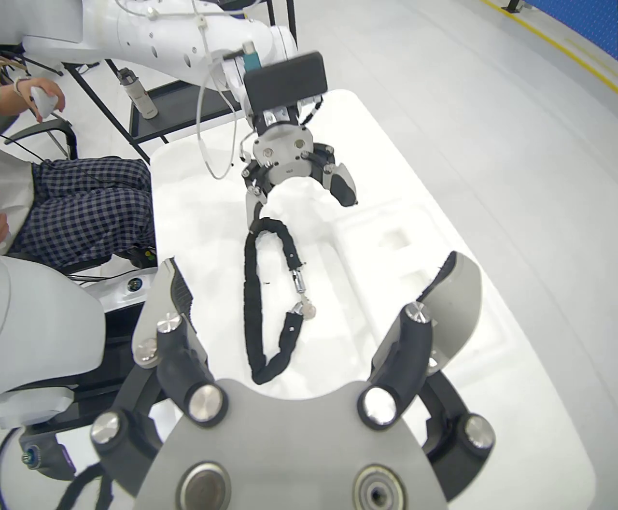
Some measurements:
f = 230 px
In this image, the point at column 523, row 99 is behind the barrel at pixel column 300, row 281 by roughly 34.7 inches.
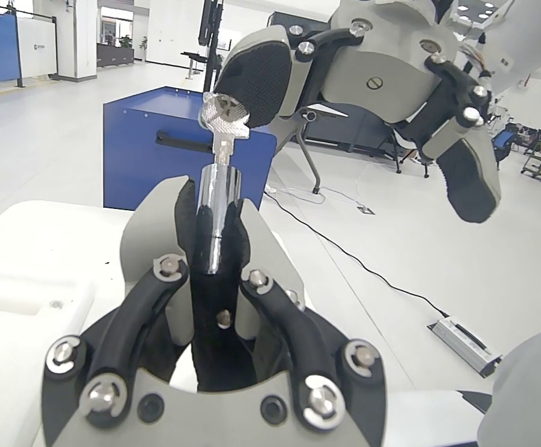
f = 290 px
In this image, the point at column 161, row 48 is behind the point at column 195, row 263 by roughly 243.2 inches.
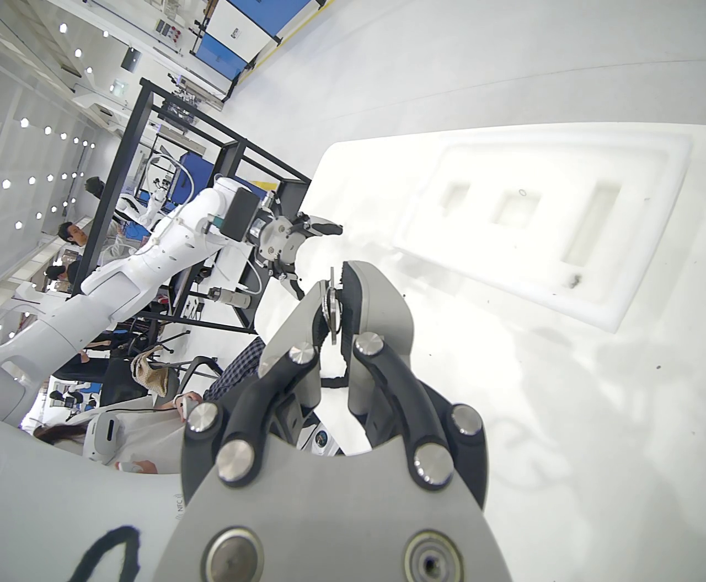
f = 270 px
In this image, the point at column 329, row 107 is behind the point at column 281, row 295 by roughly 50.5 inches.
